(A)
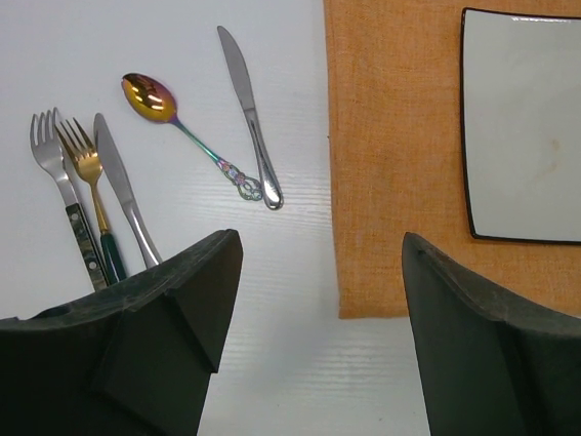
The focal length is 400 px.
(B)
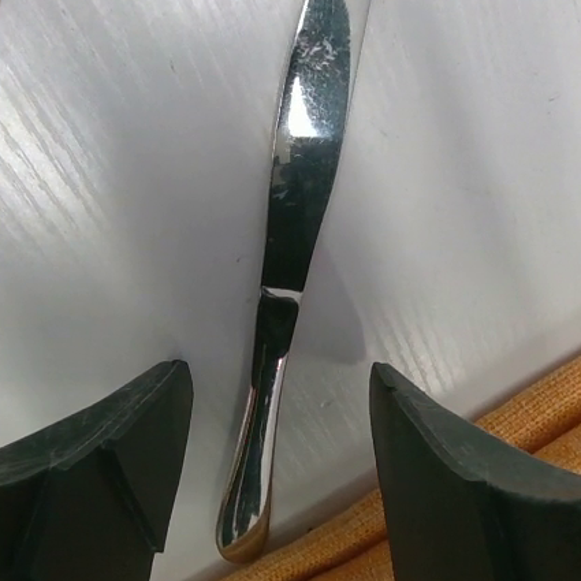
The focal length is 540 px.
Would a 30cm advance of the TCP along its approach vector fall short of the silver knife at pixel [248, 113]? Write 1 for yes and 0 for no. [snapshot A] 0
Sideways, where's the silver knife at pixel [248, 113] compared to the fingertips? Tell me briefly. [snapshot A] Estimate: 7.7cm left.
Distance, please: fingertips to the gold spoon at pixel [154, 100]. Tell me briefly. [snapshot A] Roughly 28.2cm.
